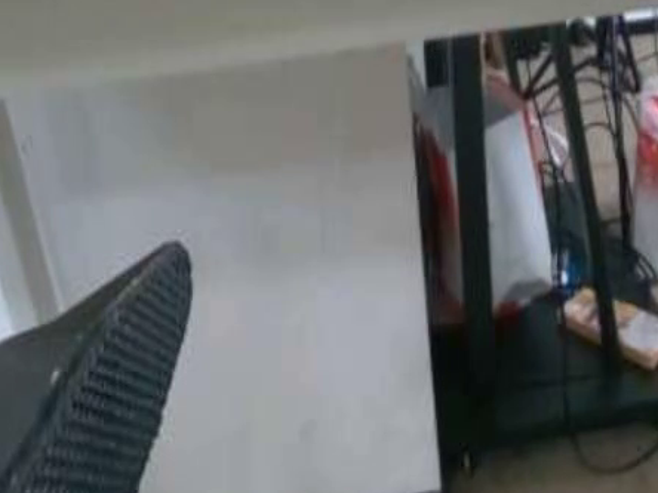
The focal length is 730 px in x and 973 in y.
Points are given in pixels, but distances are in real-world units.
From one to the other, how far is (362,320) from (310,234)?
0.110 meters

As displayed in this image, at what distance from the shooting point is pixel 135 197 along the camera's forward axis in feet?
2.871

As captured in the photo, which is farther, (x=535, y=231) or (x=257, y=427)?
(x=535, y=231)

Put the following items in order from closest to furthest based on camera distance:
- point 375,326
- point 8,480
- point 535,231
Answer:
point 8,480, point 375,326, point 535,231

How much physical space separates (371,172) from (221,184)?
0.577ft

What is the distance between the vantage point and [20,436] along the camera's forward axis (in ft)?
0.266

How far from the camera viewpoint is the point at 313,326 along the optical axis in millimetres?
926

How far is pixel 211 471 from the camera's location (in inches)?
39.32

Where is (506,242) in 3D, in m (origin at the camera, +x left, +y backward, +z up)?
(-0.283, -1.114, 0.004)

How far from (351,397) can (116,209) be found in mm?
342

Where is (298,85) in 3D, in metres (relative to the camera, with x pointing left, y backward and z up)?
(0.031, -0.826, 0.138)

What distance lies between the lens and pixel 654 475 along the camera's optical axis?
3.331 ft

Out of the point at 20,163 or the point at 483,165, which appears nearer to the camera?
the point at 20,163

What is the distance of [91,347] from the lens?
0.092 meters

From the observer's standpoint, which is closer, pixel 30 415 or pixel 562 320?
pixel 30 415

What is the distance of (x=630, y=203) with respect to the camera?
1413mm

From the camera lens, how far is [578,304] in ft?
3.948

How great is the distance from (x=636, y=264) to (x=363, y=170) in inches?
29.16

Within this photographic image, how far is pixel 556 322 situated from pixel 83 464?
1192 millimetres

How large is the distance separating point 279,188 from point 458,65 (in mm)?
266

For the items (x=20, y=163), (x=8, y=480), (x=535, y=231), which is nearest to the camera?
(x=8, y=480)

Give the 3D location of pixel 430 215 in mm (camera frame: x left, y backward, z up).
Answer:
(-174, -1193, 39)

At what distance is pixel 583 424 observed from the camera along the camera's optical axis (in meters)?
1.029
